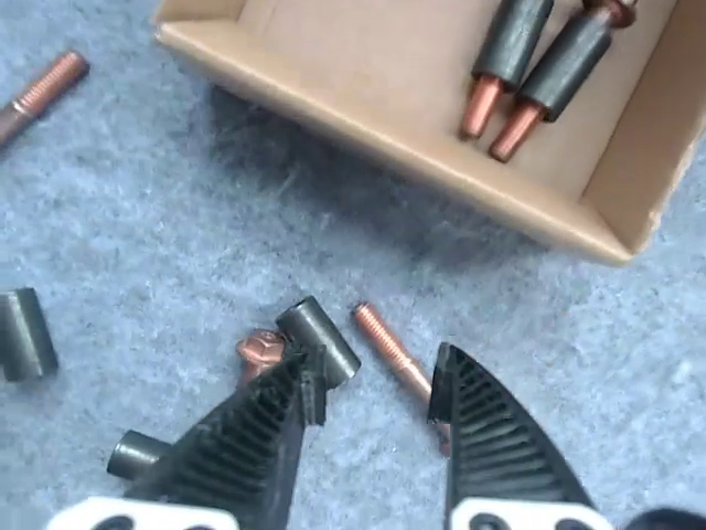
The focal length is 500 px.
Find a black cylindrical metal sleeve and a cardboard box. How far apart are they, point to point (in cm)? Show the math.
Black cylindrical metal sleeve: at (519, 22), depth ≈ 17.2 cm
Cardboard box: at (373, 72), depth ≈ 18.9 cm
Difference across the image ≈ 5.1 cm
Depth difference = 18.9 − 17.2 = 1.7 cm
Total distance = √(difference across the image² + depth difference²) = √(5.1² + 1.7²) = 5.4 cm
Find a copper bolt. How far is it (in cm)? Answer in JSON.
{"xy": [64, 72], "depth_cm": 18.3}
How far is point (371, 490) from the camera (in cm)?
20.9
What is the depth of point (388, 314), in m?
0.201
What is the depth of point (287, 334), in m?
0.191
